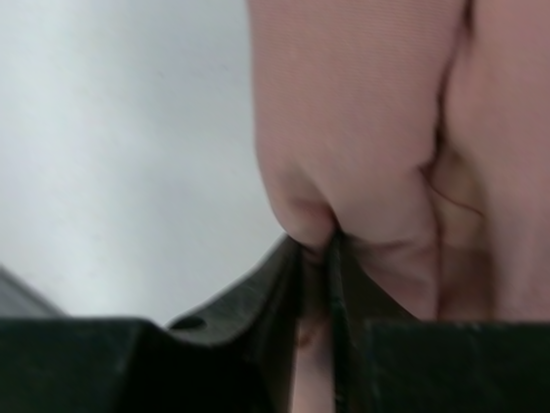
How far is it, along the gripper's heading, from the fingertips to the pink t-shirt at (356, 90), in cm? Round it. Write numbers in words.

One centimetre.

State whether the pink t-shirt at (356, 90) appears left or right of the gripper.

Right.

